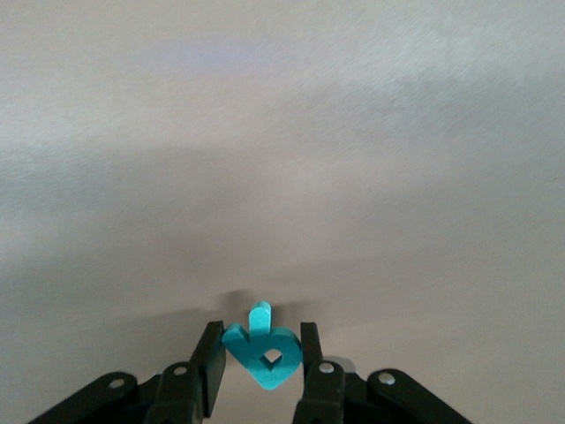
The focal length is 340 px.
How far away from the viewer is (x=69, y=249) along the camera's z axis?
0.161 m

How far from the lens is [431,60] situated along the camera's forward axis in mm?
158

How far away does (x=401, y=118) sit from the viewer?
162mm

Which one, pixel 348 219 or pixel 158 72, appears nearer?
pixel 158 72

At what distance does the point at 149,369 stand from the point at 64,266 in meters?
0.070

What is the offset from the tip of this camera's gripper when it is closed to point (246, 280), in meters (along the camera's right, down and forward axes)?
(-0.008, -0.026, 0.010)

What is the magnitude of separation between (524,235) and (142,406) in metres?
0.196

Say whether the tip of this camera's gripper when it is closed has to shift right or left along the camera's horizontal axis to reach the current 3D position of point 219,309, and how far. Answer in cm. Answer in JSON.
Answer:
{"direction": "left", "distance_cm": 2.3}

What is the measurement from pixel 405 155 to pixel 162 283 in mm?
135

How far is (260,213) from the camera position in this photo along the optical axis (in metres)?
0.166

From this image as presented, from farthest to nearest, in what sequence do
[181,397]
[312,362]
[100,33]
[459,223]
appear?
[459,223]
[100,33]
[312,362]
[181,397]

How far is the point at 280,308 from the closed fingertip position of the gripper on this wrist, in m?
0.020

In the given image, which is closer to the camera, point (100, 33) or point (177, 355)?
point (100, 33)

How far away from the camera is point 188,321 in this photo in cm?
17.6

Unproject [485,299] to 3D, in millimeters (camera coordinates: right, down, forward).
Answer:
(113, 48, 190)

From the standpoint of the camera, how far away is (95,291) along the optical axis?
6.60 inches

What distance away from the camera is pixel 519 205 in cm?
17.8

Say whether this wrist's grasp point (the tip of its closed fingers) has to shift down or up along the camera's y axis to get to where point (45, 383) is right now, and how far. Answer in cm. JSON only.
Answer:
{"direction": "down", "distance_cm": 3.0}

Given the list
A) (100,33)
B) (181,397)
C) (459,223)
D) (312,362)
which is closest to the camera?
(181,397)

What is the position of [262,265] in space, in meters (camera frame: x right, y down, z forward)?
(-0.011, 0.026, 0.172)

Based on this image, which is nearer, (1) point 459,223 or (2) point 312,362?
(2) point 312,362

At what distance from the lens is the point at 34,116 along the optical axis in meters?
0.146

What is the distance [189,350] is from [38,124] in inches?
5.09

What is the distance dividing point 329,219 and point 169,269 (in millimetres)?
83

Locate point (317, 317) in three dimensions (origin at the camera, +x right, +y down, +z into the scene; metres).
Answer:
(0.018, 0.056, 0.182)

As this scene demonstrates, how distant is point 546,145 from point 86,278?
0.239m

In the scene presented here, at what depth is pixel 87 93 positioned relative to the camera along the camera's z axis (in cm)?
14.6
